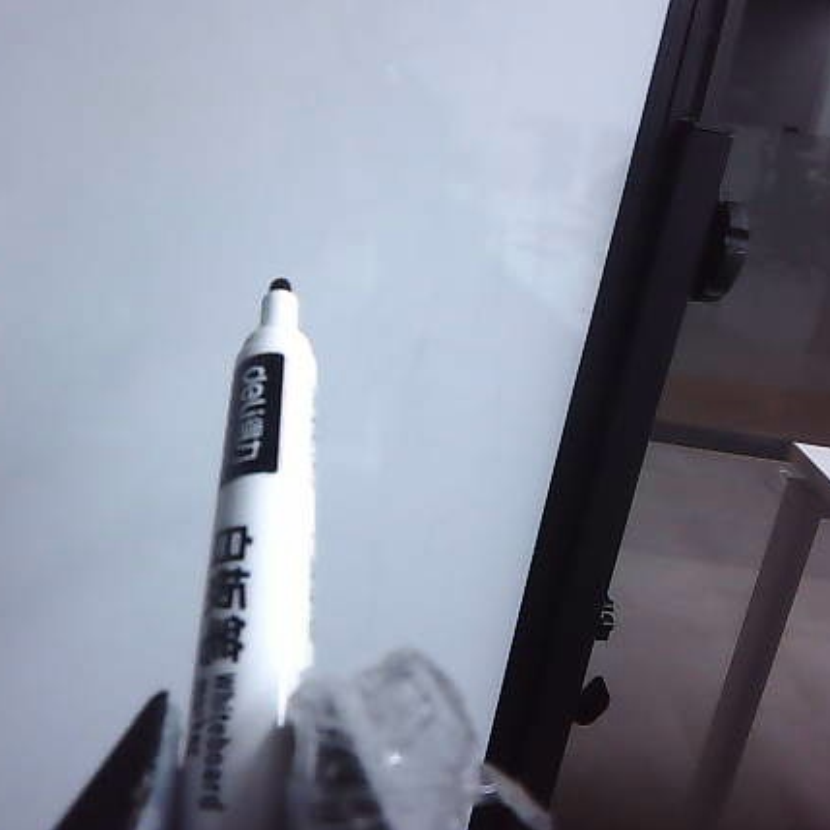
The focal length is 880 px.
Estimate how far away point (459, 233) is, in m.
0.404
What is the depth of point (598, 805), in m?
1.610
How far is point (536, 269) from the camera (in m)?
0.408
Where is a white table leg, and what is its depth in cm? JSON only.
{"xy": [800, 513], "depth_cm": 117.5}
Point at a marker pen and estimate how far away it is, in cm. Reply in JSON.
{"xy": [252, 654], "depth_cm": 10.2}
